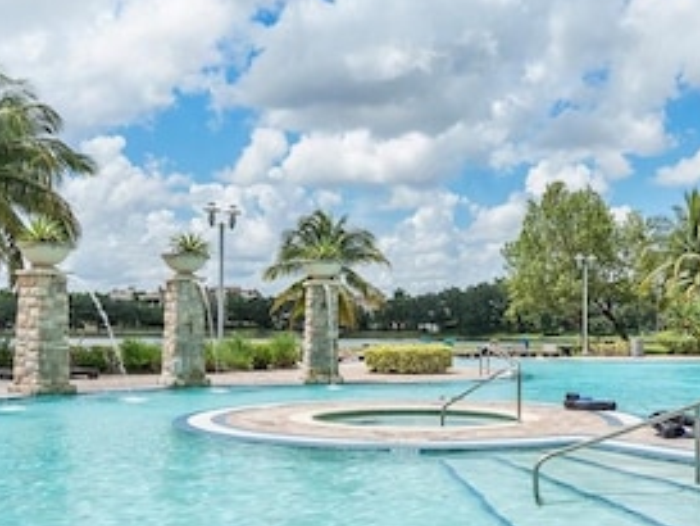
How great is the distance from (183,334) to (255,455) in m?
10.4

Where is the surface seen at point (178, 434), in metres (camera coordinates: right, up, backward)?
(-2.50, -2.53, -13.27)

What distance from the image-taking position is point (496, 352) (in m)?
25.5

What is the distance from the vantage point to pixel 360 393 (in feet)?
65.0

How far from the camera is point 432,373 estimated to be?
85.7 ft

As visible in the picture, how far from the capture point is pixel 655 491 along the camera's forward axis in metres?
8.66

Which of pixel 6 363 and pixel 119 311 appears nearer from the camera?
pixel 6 363

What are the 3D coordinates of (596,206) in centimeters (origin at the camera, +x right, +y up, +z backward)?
(1171, 267, -4179)

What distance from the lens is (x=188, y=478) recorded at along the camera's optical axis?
1013 cm

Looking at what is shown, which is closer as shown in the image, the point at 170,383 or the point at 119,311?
the point at 170,383

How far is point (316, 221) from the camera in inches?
1323

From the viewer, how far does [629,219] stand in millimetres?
43743

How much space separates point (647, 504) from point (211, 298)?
93.2 ft

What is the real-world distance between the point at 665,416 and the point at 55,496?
6056mm

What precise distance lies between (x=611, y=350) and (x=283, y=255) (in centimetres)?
1418

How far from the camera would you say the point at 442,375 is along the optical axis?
25.0 meters

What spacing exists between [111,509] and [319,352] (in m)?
14.3

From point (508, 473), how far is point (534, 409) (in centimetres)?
561

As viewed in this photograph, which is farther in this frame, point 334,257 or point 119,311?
point 119,311

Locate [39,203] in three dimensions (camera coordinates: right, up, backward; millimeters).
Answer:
(-8307, 1583, -24506)

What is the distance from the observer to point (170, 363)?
21.3 m
